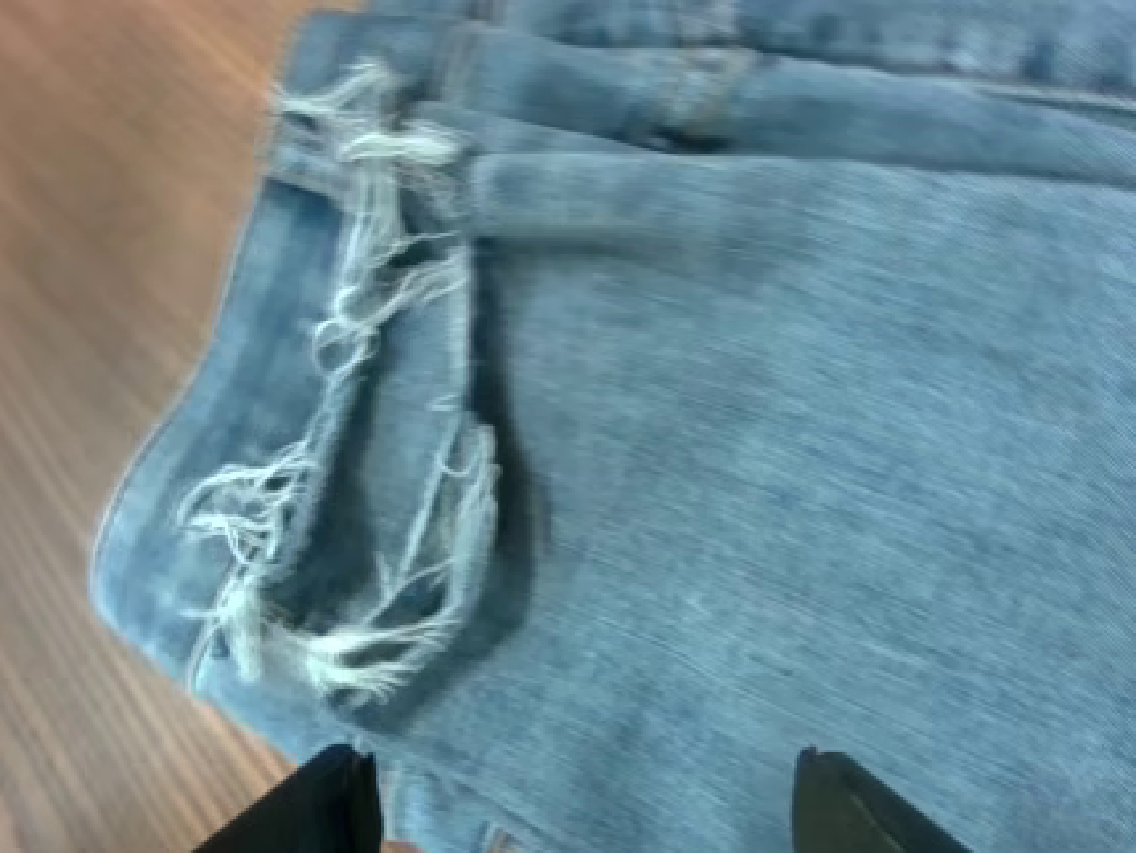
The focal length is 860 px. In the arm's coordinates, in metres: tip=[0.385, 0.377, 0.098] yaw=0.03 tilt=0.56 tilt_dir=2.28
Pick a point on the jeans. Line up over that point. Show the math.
Jeans: pixel (814, 393)
Going straight down, the gripper lands at: (756, 631)
Gap right in the picture ≈ 0.013 m
Gap up in the picture ≈ 0.052 m
Picture right, in the arm's axes = (cos(yaw), sin(yaw)) = (cos(0.03), sin(0.03)) = (1.000, 0.030)
Picture up, in the arm's axes = (-sin(yaw), cos(yaw)) = (-0.030, 1.000)
Move = gap right · picture right + gap up · picture up = 0.013 · (1.000, 0.030) + 0.052 · (-0.030, 1.000) = (0.011, 0.052) m
Goal = tip + move = (0.385, 0.377) + (0.011, 0.052) = (0.396, 0.429) m
Length of the move = √(0.011² + 0.052²) = 0.053 m
Lined up already (within 0.02 m)? 0.053 ≥ 0.02, so no
